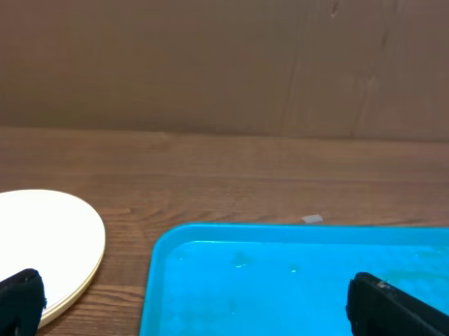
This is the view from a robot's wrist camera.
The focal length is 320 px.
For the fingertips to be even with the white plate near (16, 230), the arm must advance 8.5 inches.
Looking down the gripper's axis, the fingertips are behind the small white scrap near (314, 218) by 10.3 inches.
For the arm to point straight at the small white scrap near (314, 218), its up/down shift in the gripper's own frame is 5.9 inches down.
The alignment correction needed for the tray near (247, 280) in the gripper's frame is 1.9 inches right and 6.0 inches down.
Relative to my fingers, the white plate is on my left.
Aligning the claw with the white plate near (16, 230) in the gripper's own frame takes 7.9 inches left and 5.5 inches down.
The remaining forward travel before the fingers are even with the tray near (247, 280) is 6.2 inches.
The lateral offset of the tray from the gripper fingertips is 1.9 inches right.
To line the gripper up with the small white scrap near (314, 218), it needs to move 5.8 inches right.
